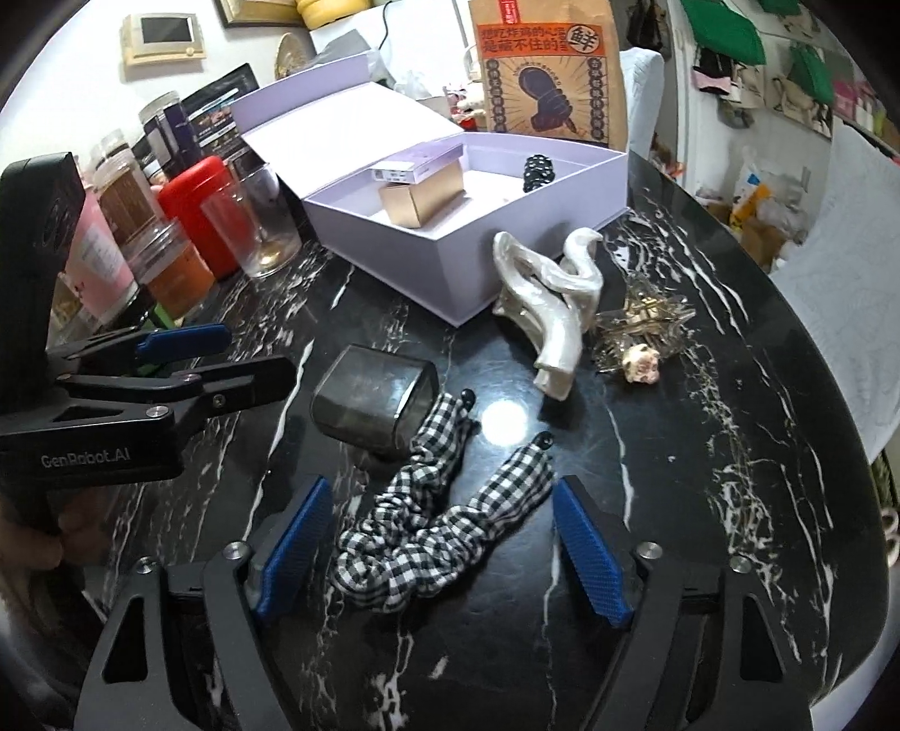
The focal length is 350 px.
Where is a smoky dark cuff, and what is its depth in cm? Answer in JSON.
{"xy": [377, 402], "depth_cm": 13.7}
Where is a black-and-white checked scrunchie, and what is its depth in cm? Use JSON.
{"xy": [439, 529], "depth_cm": 11.6}
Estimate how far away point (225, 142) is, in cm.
32.8
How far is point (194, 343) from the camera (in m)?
0.162
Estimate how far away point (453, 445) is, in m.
0.144
